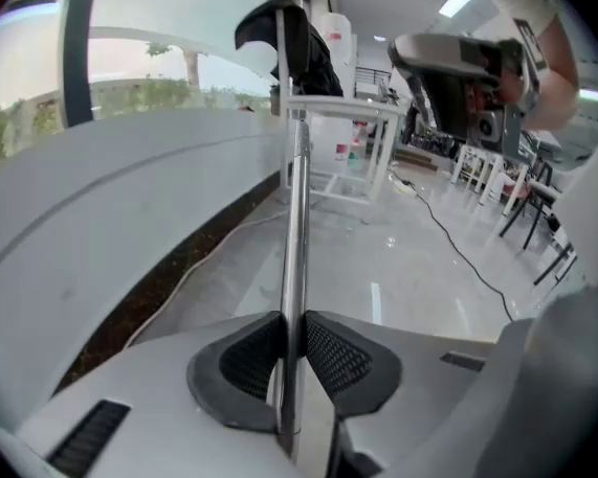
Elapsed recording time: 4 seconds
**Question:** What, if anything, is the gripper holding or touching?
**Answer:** The gripper is holding a shiny metal rod between its black textured fingers.

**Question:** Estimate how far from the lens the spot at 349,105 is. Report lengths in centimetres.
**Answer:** Approximately 45.4cm.

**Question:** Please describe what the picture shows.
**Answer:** The picture shows a wide-angle view from a gripper with black textured fingers around a metal rod, in a bright room with a glossy pale floor, white furniture, and a window on the left.

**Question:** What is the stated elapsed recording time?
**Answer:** The stated elapsed recording time is 4 seconds.

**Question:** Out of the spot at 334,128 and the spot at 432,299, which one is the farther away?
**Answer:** The spot at 334,128, I'd say.

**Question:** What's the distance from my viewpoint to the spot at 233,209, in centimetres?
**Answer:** 60.8cm or so.

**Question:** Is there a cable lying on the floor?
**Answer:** Yes, a cable is lying on the floor.

